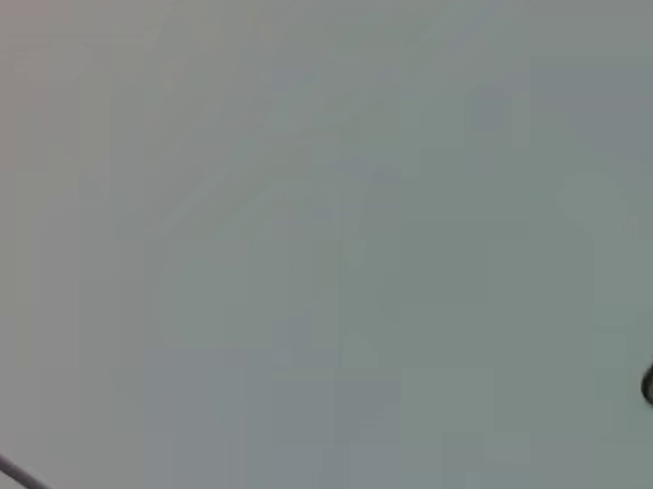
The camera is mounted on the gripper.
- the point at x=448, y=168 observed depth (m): 0.460
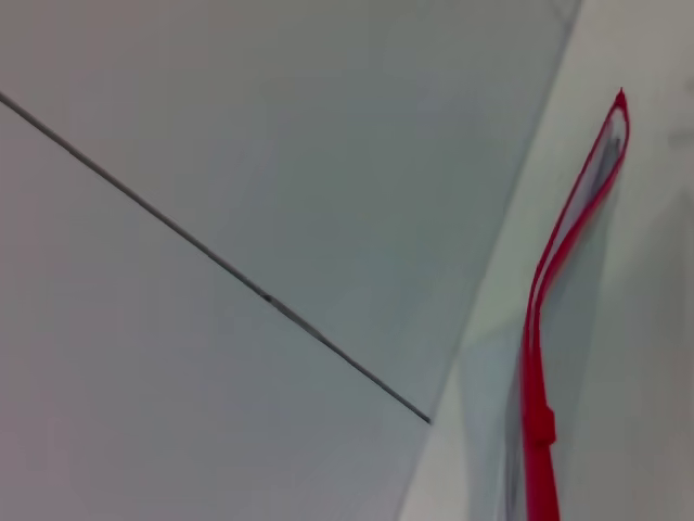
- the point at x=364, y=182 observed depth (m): 0.431
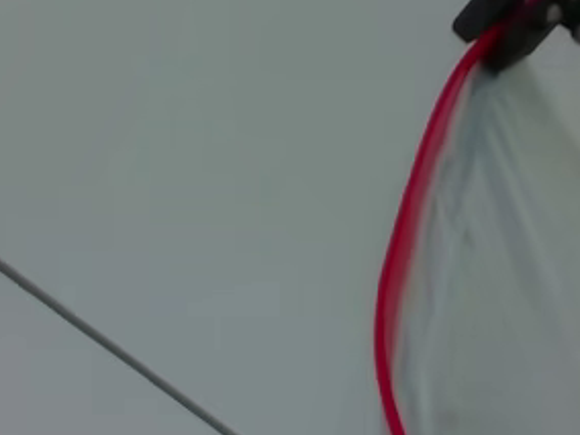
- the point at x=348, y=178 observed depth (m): 0.508
